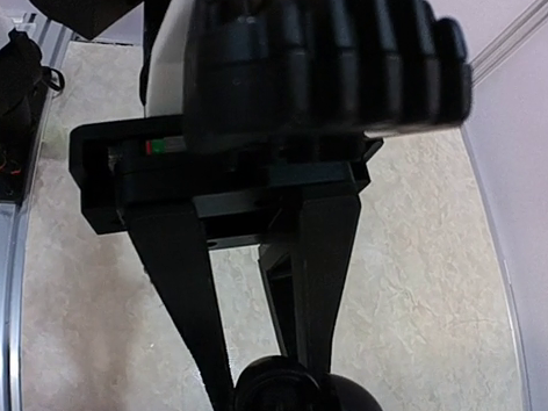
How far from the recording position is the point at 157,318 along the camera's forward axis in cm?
39.8

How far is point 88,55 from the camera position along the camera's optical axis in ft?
1.63

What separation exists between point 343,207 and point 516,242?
0.65m

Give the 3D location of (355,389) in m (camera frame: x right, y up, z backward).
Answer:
(0.021, -0.047, -0.092)

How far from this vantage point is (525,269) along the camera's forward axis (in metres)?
0.59

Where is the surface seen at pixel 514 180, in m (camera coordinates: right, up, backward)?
(0.434, 0.048, -0.623)

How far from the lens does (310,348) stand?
0.11 metres

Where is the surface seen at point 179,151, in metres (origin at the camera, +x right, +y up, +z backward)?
(-0.027, 0.015, -0.110)

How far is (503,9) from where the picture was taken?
0.56 metres

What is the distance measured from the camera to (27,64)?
1.065 feet

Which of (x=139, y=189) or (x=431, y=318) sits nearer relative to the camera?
(x=139, y=189)

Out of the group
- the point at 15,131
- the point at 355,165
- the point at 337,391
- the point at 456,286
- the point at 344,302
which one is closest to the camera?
the point at 337,391

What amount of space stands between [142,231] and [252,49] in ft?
0.25

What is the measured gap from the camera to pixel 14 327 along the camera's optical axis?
1.107 feet

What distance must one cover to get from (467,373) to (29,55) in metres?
0.68

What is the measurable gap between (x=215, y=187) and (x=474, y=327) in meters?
0.57

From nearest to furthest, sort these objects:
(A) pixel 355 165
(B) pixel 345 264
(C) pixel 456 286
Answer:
(B) pixel 345 264 → (A) pixel 355 165 → (C) pixel 456 286

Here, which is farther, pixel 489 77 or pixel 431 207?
pixel 489 77

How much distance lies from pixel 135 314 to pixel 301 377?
13.37 inches

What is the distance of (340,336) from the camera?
45.9 centimetres

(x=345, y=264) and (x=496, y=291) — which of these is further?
(x=496, y=291)

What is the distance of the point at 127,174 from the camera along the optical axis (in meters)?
0.10

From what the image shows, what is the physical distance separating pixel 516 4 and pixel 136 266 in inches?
28.59
